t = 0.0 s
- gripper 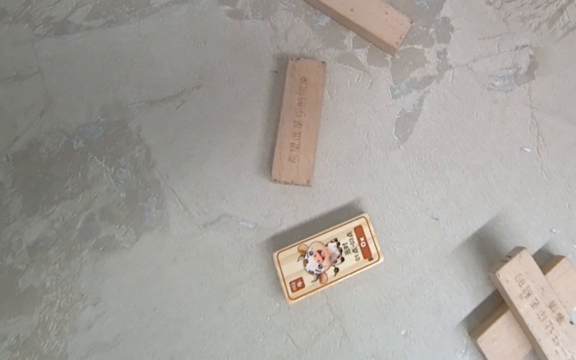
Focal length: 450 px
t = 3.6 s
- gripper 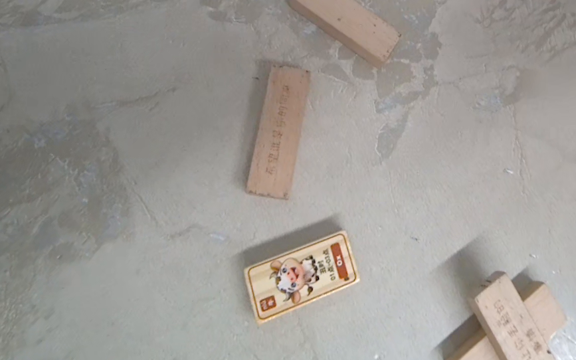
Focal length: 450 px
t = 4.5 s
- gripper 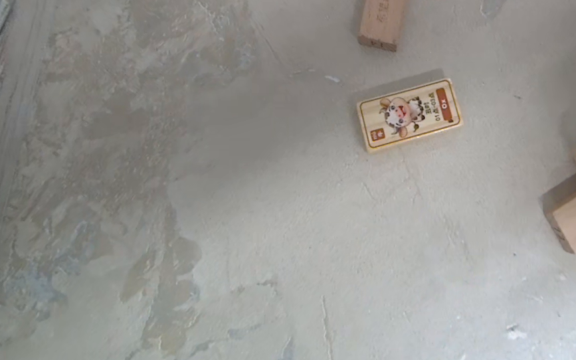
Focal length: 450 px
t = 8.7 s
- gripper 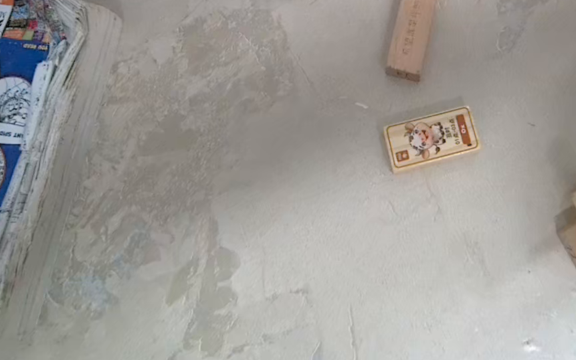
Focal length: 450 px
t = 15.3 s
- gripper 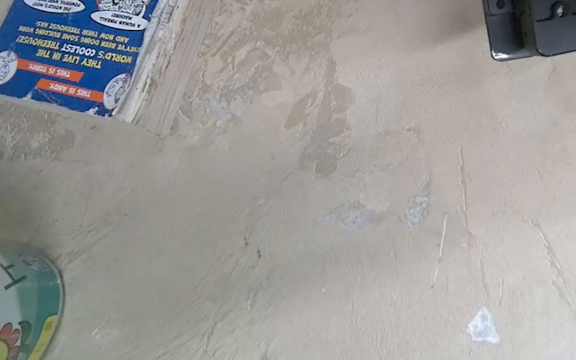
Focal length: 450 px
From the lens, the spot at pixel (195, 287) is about 0.302 metres away.
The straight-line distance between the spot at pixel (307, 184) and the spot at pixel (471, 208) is 0.102 metres.
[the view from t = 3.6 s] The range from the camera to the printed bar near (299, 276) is 0.269 metres.
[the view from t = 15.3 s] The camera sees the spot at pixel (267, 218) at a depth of 0.295 metres.
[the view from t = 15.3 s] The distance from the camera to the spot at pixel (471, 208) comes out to 0.257 metres.
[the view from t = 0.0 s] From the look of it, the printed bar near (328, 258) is 0.275 metres from the camera.
